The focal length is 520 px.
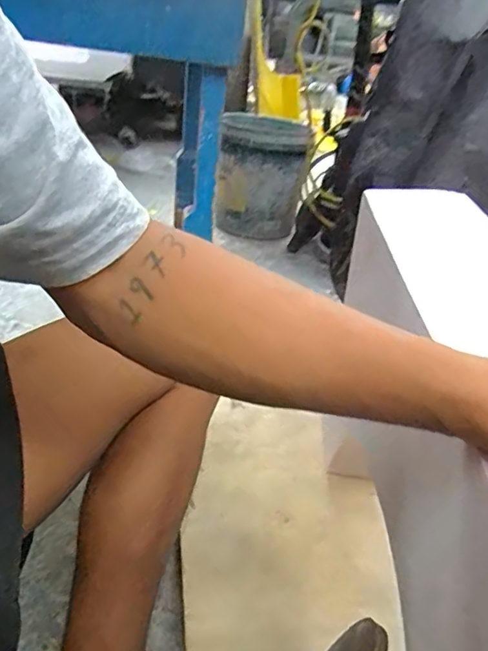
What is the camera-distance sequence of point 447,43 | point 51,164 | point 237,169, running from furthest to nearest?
1. point 237,169
2. point 447,43
3. point 51,164

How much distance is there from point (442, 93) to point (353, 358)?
907 millimetres

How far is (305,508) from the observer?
2.340 ft

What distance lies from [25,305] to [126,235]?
959 millimetres

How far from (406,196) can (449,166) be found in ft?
1.268

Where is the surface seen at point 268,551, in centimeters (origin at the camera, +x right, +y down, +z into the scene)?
(3.1, 28.5, 65.8)

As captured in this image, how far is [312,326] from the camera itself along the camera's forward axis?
26.2 centimetres

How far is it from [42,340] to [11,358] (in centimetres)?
3.1

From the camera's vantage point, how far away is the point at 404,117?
3.280 feet

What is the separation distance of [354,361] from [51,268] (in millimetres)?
165

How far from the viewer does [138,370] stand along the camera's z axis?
1.538ft

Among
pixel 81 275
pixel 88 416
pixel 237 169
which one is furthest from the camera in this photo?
pixel 237 169

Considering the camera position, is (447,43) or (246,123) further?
(246,123)

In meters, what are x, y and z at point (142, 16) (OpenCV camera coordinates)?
(-0.168, -0.514, 0.865)

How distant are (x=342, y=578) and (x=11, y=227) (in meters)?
0.561

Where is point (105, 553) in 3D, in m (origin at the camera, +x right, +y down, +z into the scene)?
(-0.128, 0.210, 0.481)

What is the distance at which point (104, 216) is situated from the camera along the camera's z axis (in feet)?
0.916

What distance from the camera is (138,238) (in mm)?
294

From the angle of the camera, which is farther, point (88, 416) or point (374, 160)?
point (374, 160)

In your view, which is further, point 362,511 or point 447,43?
point 447,43

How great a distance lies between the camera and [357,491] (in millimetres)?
738

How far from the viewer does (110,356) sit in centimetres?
47.3

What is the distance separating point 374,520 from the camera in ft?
2.290
